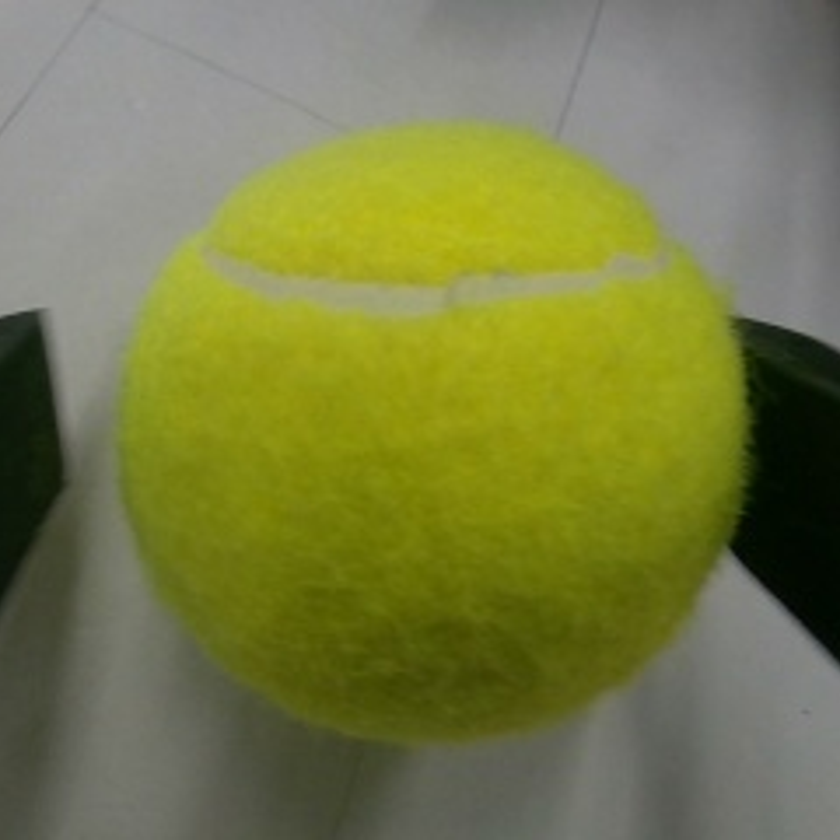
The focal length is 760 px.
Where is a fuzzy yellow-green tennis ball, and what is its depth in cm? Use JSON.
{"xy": [432, 393], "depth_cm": 5.8}
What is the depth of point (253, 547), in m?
0.062
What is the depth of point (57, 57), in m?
0.138
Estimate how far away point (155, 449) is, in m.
0.069
